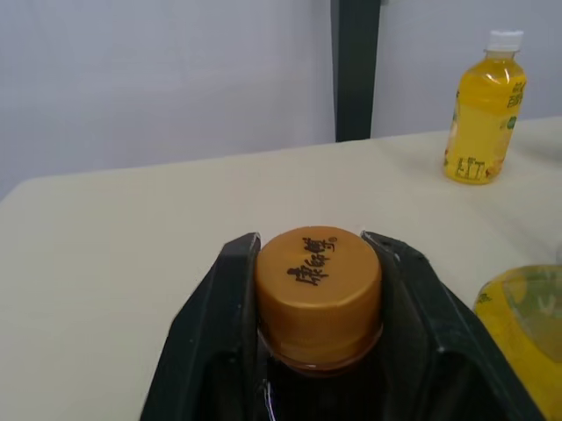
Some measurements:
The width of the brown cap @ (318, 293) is 0.027 metres.
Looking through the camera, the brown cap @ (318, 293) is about 0.073 metres away.
